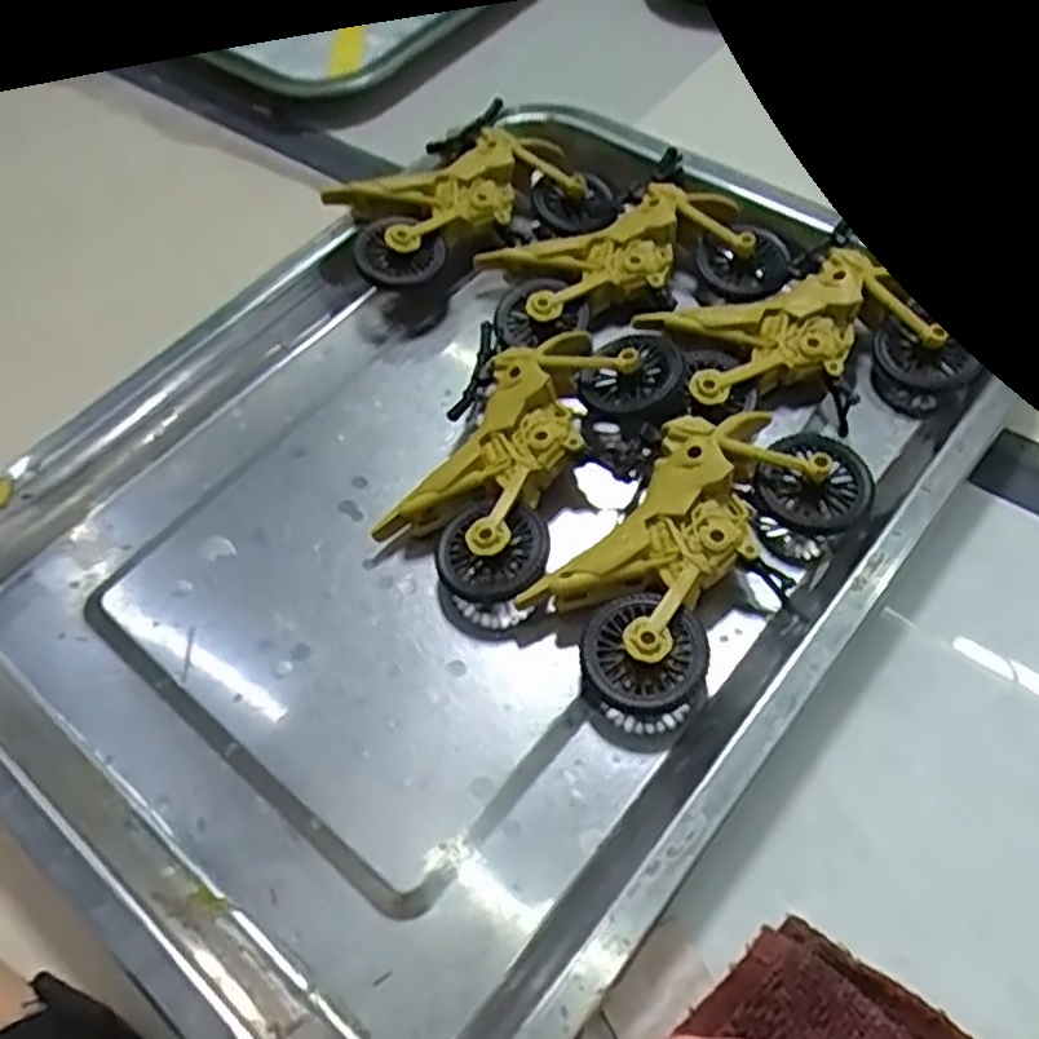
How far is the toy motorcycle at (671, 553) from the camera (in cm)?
28.9
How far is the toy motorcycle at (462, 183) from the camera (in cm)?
38.3
